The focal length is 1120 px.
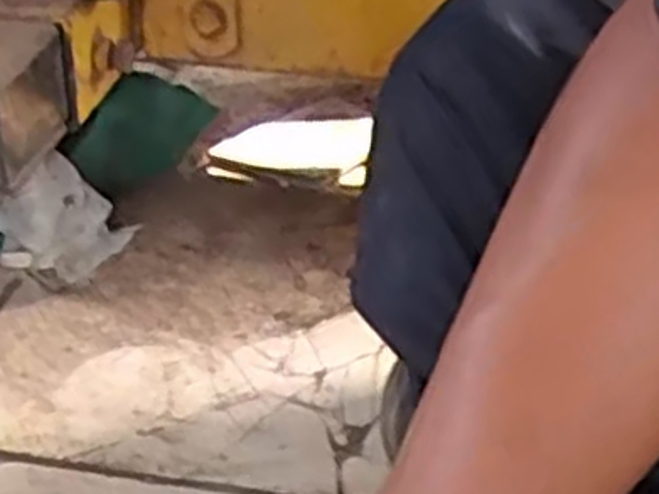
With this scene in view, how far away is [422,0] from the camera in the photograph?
0.700m

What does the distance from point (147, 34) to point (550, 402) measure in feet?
1.657

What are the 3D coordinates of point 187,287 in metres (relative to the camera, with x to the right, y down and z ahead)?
(-0.090, 0.026, 0.708)

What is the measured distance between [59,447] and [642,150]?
13.72 inches

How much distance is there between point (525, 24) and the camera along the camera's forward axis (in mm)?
444

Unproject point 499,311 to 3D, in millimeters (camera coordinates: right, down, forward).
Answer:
(50, 20, 344)

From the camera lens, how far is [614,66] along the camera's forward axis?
14.35 inches

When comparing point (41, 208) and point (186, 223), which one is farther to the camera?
point (186, 223)

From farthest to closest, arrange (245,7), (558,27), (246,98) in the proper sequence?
(246,98) > (245,7) > (558,27)

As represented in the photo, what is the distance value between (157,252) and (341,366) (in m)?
0.172

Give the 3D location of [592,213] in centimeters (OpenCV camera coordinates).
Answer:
(7.6, -0.9, 34.2)

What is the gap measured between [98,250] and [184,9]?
168mm

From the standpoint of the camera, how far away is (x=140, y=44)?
0.771 metres

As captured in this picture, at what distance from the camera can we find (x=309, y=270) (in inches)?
28.79

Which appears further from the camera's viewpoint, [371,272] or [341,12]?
[341,12]

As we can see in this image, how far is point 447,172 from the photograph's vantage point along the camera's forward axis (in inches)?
17.31

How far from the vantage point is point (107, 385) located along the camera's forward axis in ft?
2.025

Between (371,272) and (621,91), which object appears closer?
(621,91)

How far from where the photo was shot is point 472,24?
0.452 metres

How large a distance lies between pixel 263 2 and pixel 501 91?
32.3cm

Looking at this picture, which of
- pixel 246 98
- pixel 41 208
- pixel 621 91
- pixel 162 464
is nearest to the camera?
pixel 621 91

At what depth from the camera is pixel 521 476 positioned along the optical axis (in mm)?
324

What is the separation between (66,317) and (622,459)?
1.363ft
